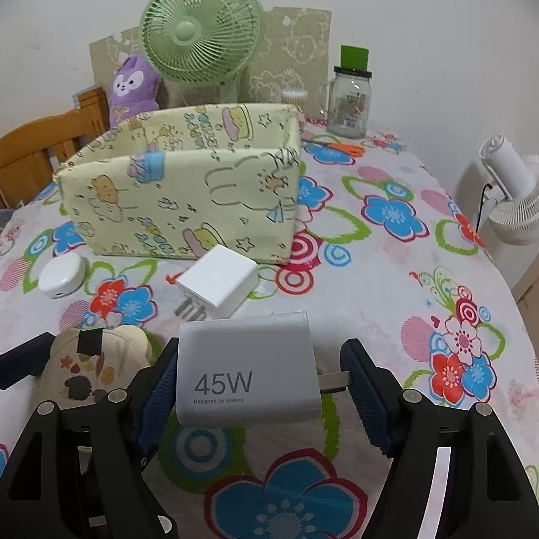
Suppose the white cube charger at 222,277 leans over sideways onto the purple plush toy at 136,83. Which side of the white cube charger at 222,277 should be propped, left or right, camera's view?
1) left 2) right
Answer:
1
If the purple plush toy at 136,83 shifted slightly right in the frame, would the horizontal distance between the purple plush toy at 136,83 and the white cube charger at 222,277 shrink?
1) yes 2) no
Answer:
1
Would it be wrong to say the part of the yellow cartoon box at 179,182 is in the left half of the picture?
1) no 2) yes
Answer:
1
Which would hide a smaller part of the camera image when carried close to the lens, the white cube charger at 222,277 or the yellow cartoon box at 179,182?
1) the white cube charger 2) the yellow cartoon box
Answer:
1
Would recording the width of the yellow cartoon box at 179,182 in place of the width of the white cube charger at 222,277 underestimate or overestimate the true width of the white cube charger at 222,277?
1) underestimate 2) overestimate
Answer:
2
